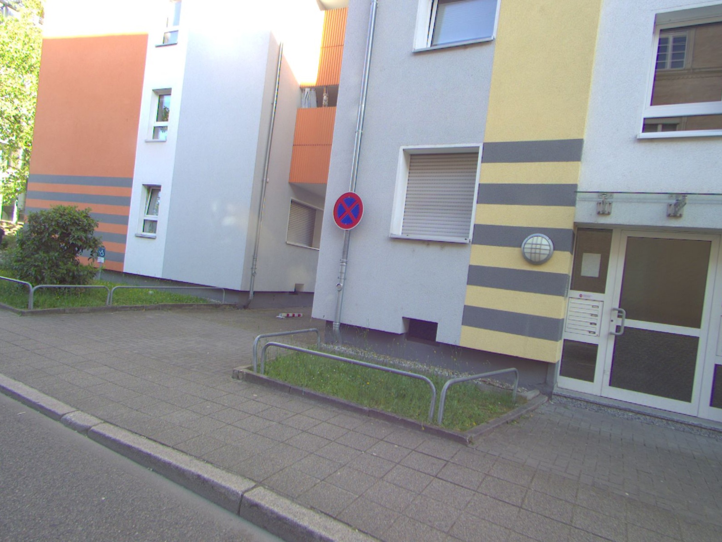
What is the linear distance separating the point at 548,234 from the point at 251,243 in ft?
26.7

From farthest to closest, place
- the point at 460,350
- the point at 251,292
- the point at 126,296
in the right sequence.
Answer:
1. the point at 251,292
2. the point at 126,296
3. the point at 460,350

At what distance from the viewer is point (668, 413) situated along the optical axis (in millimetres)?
5398

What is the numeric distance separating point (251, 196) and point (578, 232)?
27.2 ft

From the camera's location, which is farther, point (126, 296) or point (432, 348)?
point (126, 296)

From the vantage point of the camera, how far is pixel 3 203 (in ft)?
113

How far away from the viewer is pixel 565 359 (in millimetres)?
6063

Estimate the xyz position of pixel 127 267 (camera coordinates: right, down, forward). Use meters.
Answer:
(-7.22, -0.09, 13.61)

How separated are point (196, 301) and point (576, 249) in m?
8.69

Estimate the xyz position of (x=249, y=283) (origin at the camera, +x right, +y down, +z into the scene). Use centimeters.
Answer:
(-304, 34, 1204)

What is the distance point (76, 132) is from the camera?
14.9m

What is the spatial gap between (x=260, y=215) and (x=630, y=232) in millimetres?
8795

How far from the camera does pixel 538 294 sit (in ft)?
19.2

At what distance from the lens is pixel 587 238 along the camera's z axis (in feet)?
19.8

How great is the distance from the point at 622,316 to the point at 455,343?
7.03 ft

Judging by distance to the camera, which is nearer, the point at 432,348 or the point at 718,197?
the point at 718,197

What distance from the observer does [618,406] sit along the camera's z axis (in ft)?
17.9

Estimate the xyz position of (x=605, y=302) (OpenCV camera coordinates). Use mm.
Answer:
(3204, 401, 5892)

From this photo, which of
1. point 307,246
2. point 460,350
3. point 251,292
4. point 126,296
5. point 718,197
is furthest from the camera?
point 307,246

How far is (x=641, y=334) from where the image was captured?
5.65 m

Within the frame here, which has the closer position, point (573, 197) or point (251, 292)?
point (573, 197)

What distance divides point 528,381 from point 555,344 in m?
0.64

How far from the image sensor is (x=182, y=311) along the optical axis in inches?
405
